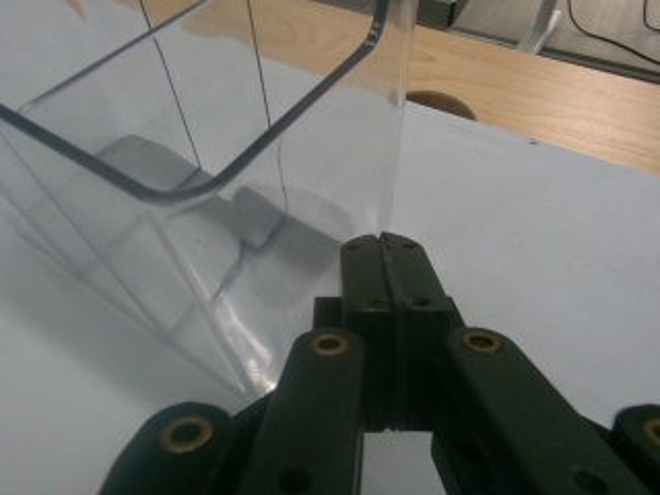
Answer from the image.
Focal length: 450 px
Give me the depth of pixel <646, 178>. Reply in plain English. The distance between the camera and pixel <646, 178> comes out to 6.6 inches.
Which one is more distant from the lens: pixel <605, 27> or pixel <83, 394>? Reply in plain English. Between pixel <83, 394> and pixel <605, 27>, the one that lies farther from the camera is pixel <605, 27>.
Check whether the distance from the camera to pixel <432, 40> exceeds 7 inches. Yep
